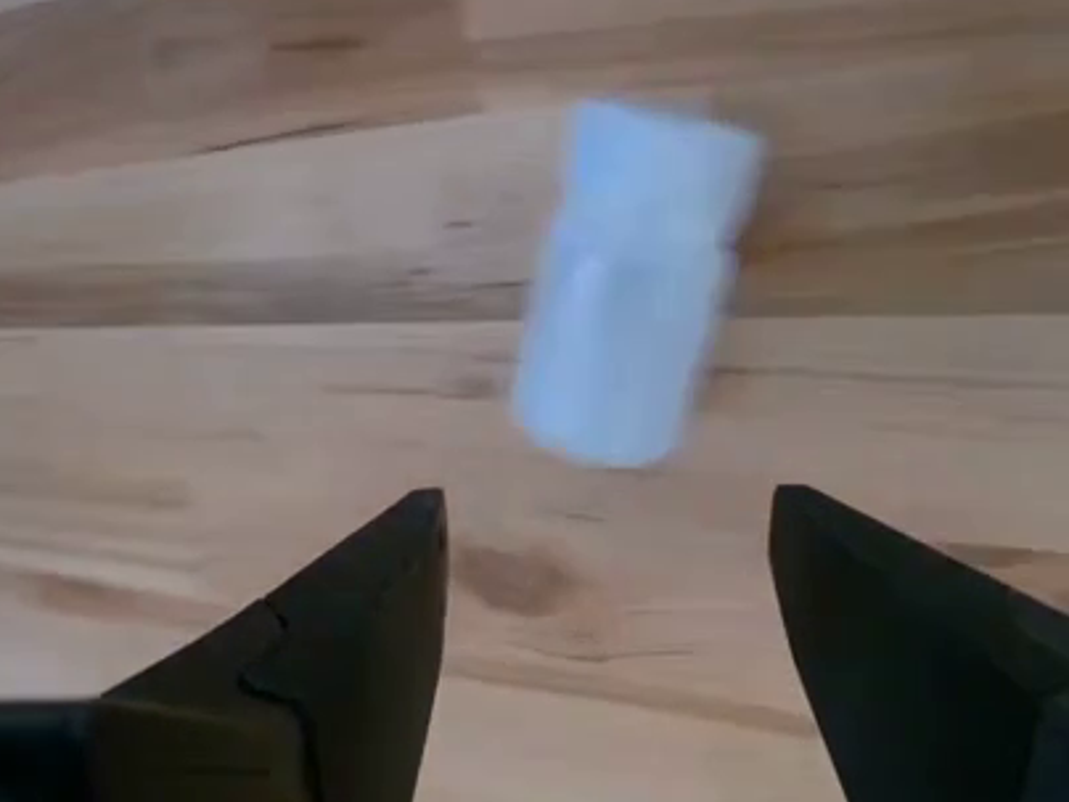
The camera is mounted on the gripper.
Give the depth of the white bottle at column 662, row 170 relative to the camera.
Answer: 14.1 cm
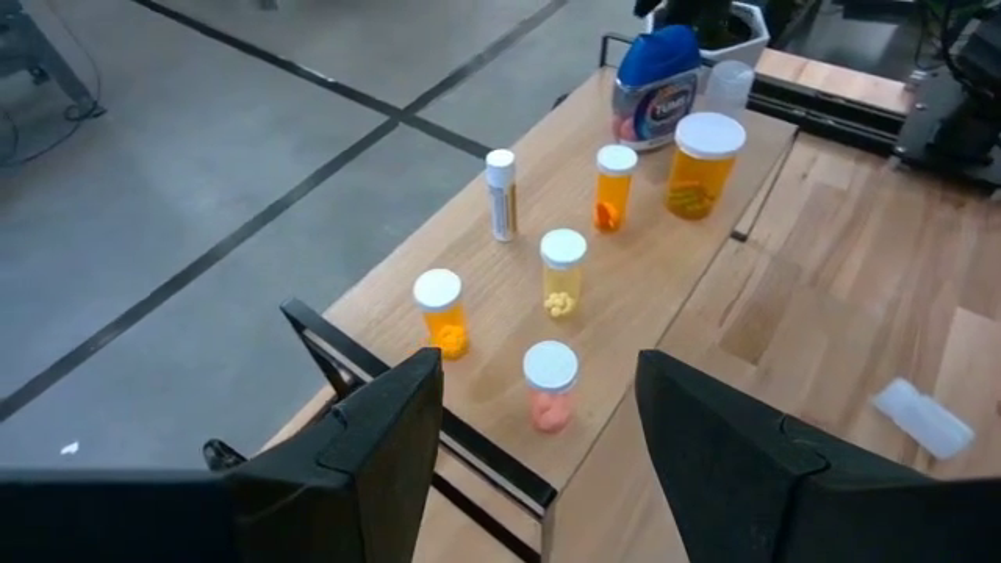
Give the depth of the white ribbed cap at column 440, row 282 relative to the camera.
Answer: 28.5 cm
